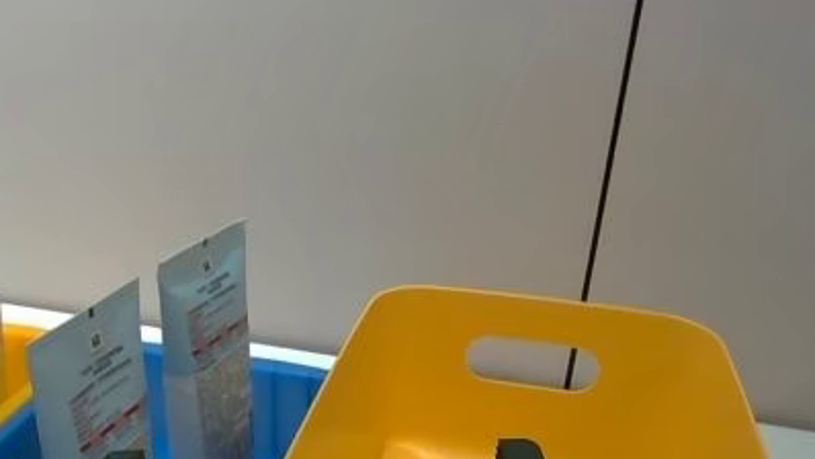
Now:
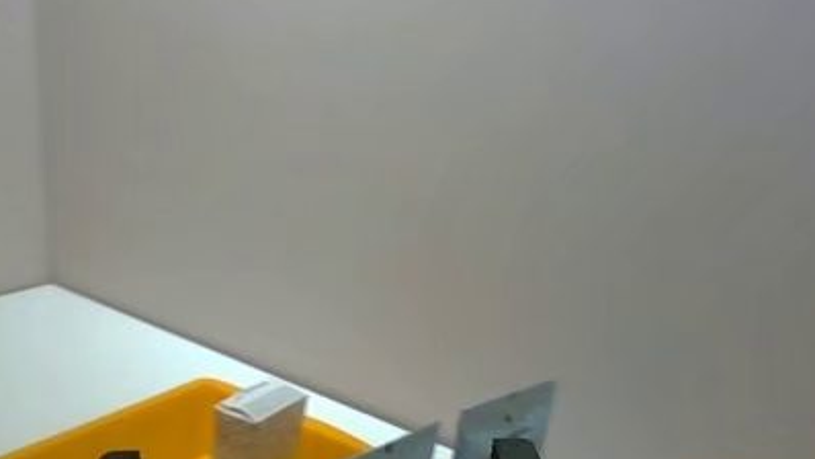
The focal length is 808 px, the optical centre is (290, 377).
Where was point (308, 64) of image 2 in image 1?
out of view
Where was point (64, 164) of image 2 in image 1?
out of view
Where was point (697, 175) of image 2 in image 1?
[335, 9]
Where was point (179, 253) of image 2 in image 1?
out of view
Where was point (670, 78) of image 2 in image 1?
out of view
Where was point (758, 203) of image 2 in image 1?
[392, 30]
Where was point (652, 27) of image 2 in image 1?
out of view
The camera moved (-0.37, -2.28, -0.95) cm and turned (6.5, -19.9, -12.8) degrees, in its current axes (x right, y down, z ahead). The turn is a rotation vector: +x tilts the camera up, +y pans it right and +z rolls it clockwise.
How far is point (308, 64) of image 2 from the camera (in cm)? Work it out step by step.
In image 1: out of view, so can't triangulate
Depth by eye ~ 71.6 cm
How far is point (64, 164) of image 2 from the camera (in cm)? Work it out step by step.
In image 1: out of view, so can't triangulate
Depth by eye ~ 100.9 cm
